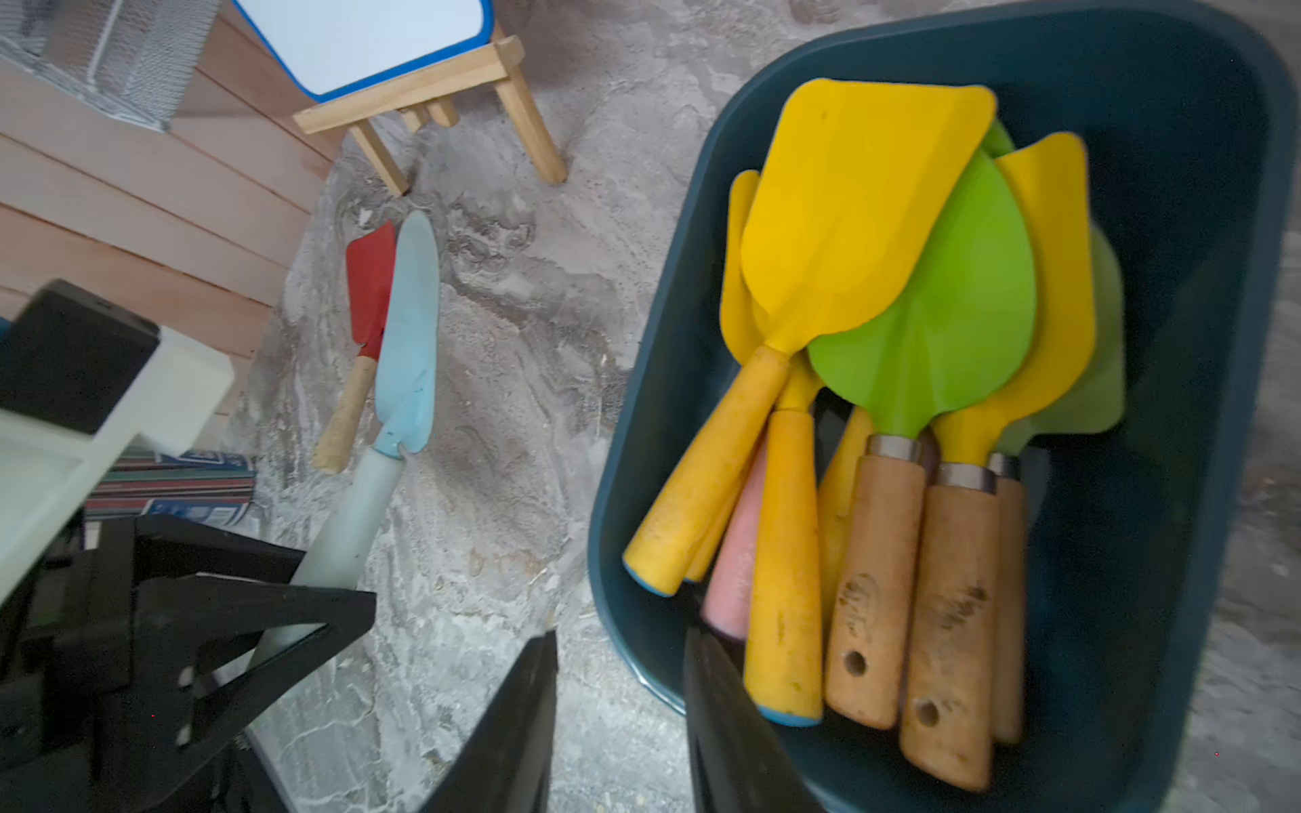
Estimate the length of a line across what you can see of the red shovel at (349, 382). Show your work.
Actual size ≈ 19.8 cm
Edges: (335, 472), (375, 230)
Size in the image = √((375 − 335)² + (472 − 230)²) = 245 px
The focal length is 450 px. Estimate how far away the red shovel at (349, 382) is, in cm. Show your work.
Depth = focal length × actual size / size in the image = 450 × 19.8 / 245 = 36.4 cm
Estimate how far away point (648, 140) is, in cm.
29.6
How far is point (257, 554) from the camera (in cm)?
17.7
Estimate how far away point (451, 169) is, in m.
0.389
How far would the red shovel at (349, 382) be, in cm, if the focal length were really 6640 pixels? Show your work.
Depth = focal length × actual size / size in the image = 6640 × 19.8 / 245 = 536.6 cm
